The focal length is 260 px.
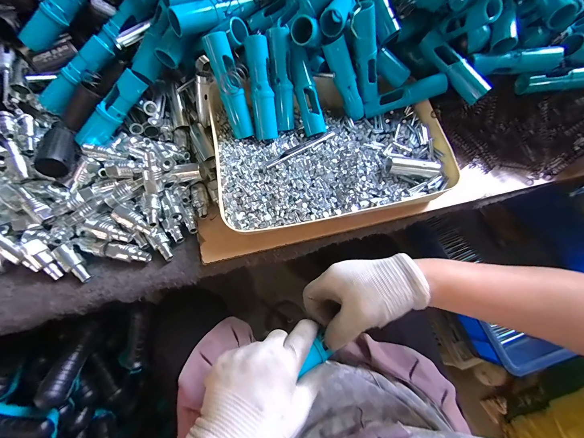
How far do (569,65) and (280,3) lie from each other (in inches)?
16.86

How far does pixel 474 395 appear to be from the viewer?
0.794 meters

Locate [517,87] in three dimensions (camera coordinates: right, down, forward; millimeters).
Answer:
(349, -203, 400)

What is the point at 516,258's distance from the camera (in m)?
0.646

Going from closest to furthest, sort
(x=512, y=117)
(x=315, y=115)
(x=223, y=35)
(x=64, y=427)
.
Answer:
(x=223, y=35)
(x=315, y=115)
(x=512, y=117)
(x=64, y=427)

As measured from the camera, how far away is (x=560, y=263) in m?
0.587

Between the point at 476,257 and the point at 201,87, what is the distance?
2.462 feet

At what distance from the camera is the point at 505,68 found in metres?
0.371

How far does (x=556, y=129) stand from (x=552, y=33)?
13.6 centimetres

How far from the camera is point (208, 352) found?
414mm

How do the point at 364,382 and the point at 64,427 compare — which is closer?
the point at 364,382

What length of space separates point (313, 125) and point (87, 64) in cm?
32.4

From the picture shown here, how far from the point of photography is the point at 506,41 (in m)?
0.357

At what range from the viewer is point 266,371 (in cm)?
21.3

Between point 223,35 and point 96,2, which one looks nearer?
point 223,35

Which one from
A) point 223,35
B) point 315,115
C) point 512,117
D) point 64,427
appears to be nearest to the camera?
point 223,35

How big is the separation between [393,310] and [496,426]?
2.909ft

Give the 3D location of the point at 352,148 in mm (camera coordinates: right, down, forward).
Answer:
(87, -101, 371)

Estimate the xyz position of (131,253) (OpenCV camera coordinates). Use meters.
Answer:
(-0.199, 0.043, 0.322)

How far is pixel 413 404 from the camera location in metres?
0.375

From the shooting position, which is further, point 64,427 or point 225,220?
point 64,427

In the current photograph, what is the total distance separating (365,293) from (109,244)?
30.9 cm

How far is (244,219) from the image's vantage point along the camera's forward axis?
314 millimetres
